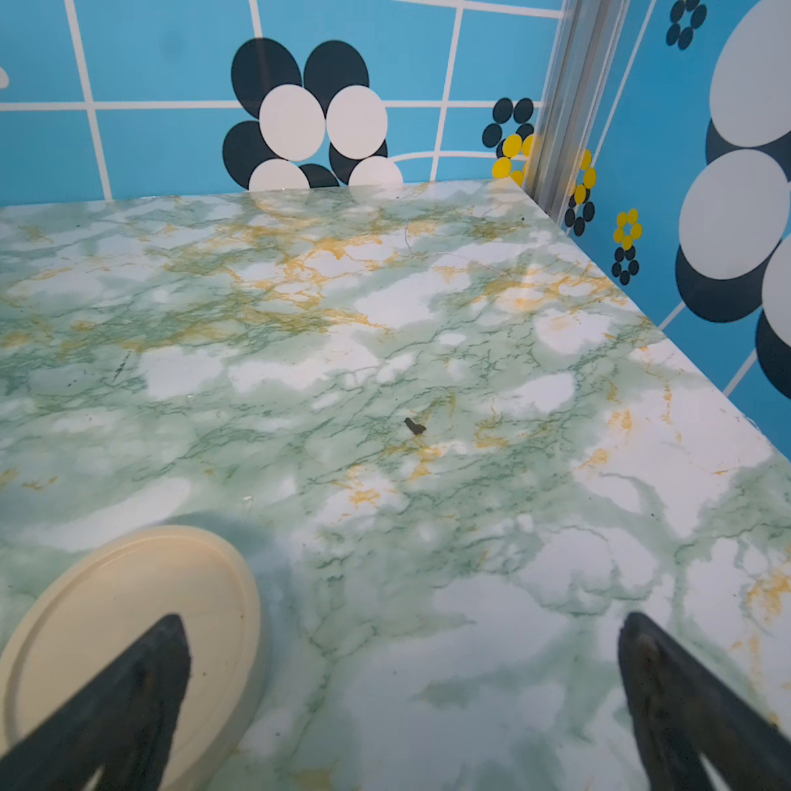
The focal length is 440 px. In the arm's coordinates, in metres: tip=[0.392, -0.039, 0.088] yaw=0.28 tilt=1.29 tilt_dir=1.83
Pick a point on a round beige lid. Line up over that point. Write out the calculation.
Round beige lid: pixel (171, 569)
Spot straight below the gripper: (378, 730)
Offset right in the picture ≈ -0.079 m
Offset up in the picture ≈ 0.040 m
Picture right, in the arm's axes = (cos(yaw), sin(yaw)) = (cos(0.28), sin(0.28)) = (0.961, 0.276)
Picture up, in the arm's axes = (-sin(yaw), cos(yaw)) = (-0.276, 0.961)
Move = offset right × picture right + offset up × picture up = -0.079 × (0.961, 0.276) + 0.040 × (-0.276, 0.961) = (-0.087, 0.017) m
Target = tip + move = (0.392, -0.039) + (-0.087, 0.017) = (0.305, -0.022) m
Distance to move = √((-0.087)² + 0.017²) = 0.089 m
Lined up before the move (within 0.02 m)? 0.089 ≥ 0.02, so no
